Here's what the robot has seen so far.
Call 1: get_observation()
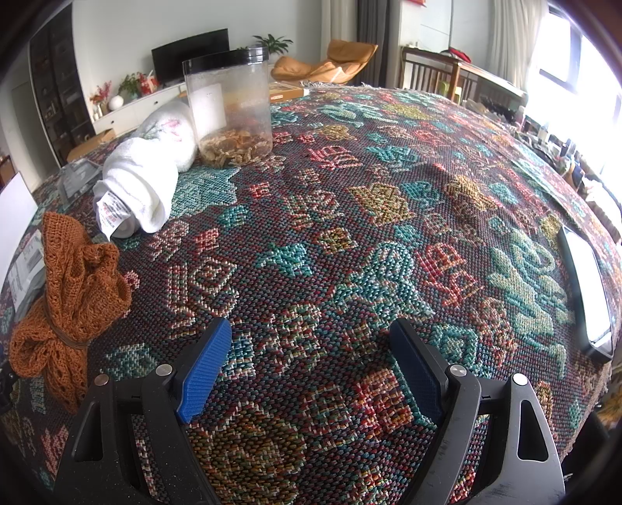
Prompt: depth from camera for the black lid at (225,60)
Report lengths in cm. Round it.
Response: 14cm

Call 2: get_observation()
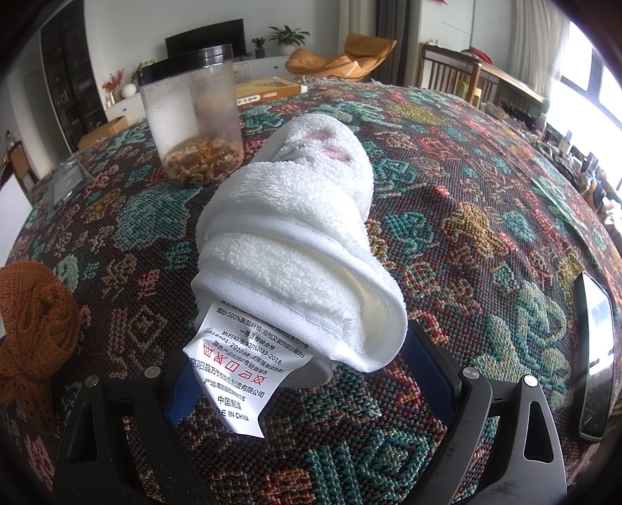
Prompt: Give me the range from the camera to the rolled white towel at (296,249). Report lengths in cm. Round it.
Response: 7cm

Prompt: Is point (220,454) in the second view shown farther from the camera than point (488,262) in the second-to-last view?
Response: no

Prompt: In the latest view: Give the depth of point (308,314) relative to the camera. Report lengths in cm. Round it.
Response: 6cm

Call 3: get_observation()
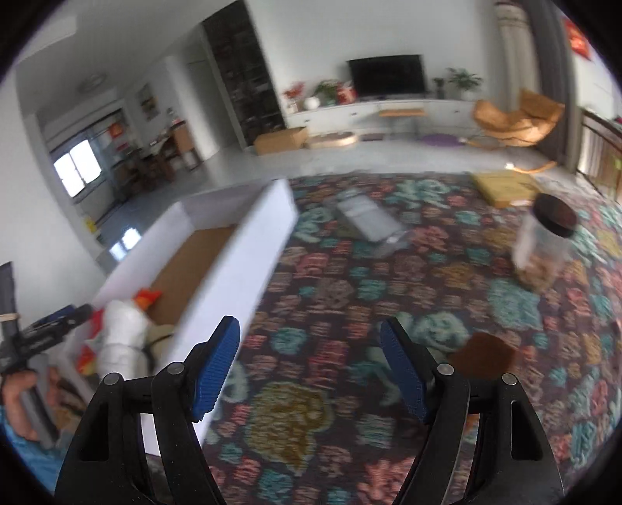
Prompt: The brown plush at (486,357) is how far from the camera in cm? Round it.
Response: 15cm

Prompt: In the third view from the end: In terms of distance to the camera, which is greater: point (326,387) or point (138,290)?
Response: point (138,290)

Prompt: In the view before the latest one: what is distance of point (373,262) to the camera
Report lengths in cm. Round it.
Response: 7cm

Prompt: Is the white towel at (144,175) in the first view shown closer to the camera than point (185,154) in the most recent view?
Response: yes

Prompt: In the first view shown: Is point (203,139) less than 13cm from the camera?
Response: no

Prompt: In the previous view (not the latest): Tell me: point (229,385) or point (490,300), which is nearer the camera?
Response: point (229,385)

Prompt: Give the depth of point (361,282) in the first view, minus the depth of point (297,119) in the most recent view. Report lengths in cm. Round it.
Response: -250cm

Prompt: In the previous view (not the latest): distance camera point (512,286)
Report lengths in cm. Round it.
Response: 12cm

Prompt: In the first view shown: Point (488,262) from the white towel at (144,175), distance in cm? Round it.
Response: 26cm

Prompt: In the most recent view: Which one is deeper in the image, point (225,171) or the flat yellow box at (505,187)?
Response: point (225,171)

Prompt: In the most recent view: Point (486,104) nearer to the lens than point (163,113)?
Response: yes

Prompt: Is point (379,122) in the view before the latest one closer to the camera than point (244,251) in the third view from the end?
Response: no

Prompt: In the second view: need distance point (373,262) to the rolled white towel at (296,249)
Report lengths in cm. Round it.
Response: 2cm

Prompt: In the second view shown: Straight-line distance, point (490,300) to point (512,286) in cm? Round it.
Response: 3cm

